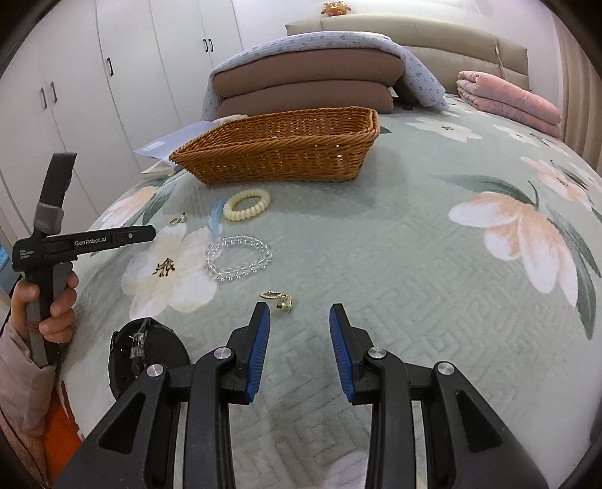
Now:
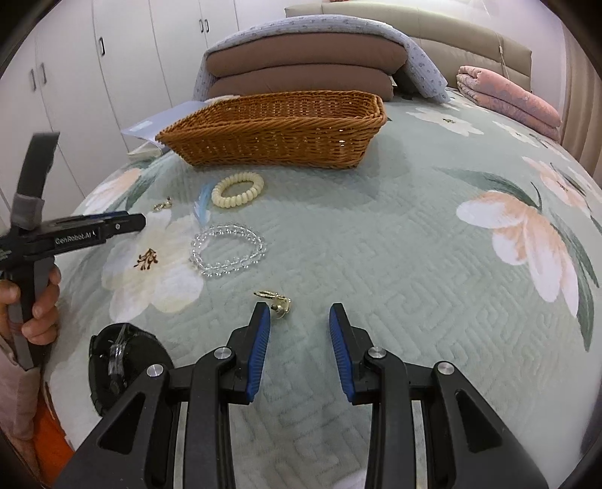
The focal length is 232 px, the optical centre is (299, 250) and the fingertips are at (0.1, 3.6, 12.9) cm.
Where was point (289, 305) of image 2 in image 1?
[291, 302]
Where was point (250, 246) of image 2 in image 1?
[258, 253]
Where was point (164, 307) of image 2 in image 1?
[181, 308]
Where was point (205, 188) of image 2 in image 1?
[217, 203]
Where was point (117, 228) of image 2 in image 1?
[130, 237]
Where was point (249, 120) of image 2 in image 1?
[255, 141]
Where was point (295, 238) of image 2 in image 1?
[298, 245]
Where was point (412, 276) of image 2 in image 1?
[404, 275]
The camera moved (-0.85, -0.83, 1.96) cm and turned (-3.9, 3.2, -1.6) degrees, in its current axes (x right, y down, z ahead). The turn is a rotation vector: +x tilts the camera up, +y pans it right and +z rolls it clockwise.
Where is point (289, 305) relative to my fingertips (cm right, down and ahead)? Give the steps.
In image 1: (291, 302)
Lens distortion: small
Corrected for the turn = (291, 302) rotated by (3.9, -3.2, 1.6) degrees = (277, 285)
Parallax in y = 285 - 305 = -20 px
Pixels from centre = 285 - 250 = 35 px
Depth = (focal length * move down - pixels from centre * move ahead) / parallax = (232 * (-0.83) - 35 * 1.96) / (-20) = (-192.56 - 68.6) / (-20) = -261.16 / (-20) = 13.1 cm
Right of the camera = (x - centre x) * depth / focal length = (289 - 299) * 13.1 / 232 = -0.6 cm
Down from the camera = (y - centre y) * depth / focal length = (305 - 250) * 13.1 / 232 = 3.1 cm
From the fingertips = (right, down, depth) - fingertips = (-0.6, 3.1, 13.1) - (0.1, 3.6, 12.9) = (-0.7, -0.5, 0.2) cm
If I closed now, would that point be between the fingertips? yes
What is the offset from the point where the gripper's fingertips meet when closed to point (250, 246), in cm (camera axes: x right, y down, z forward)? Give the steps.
In image 1: (258, 253)
Lens distortion: small
Corrected for the turn = (258, 253) rotated by (3.9, -3.2, 1.6) degrees = (245, 236)
Parallax in y = 236 - 246 = -10 px
Pixels from centre = 236 - 250 = -14 px
Depth = (focal length * move down - pixels from centre * move ahead) / parallax = (232 * (-0.83) - (-14) * 1.96) / (-10) = (-192.56 - (-27.44)) / (-10) = -165.12 / (-10) = 16.5 cm
Right of the camera = (x - centre x) * depth / focal length = (250 - 299) * 16.5 / 232 = -3.5 cm
Down from the camera = (y - centre y) * depth / focal length = (246 - 250) * 16.5 / 232 = -0.3 cm
From the fingertips = (right, down, depth) - fingertips = (-3.5, -0.3, 16.5) - (0.1, 3.6, 12.9) = (-3.6, -3.9, 3.6) cm
If I closed now, would that point be between the fingertips? no
